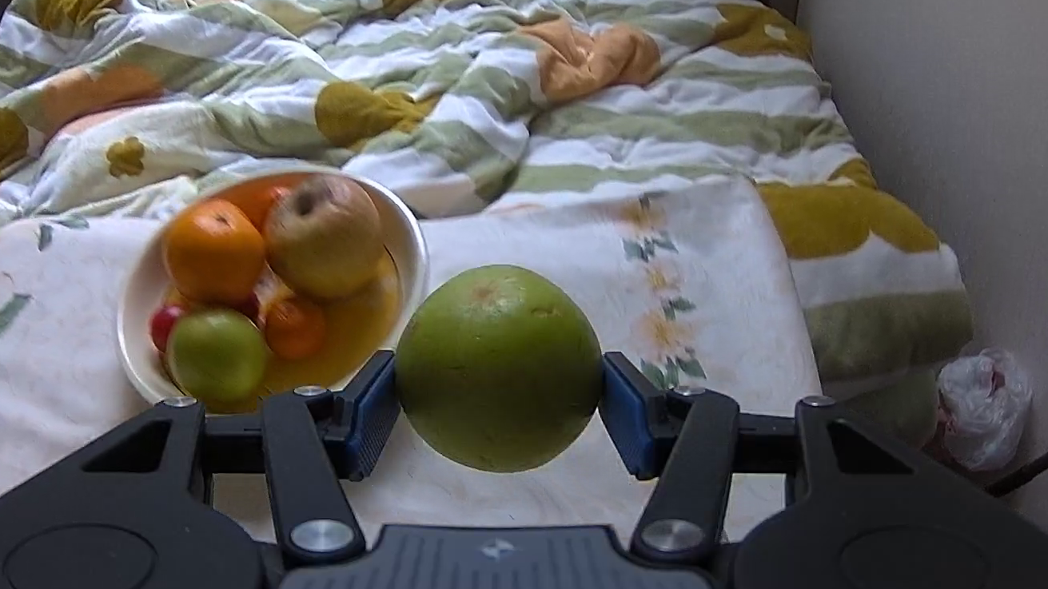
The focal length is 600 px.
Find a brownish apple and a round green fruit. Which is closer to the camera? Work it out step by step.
Brownish apple: pixel (324, 244), depth ~ 30.8 cm
Round green fruit: pixel (497, 367), depth ~ 11.6 cm
Depths: 11.6 < 30.8
Answer: round green fruit
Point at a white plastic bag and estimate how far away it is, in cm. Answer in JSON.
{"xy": [986, 392], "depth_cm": 52.3}
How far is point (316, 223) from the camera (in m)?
0.31
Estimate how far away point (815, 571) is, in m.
0.05
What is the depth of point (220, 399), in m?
0.27
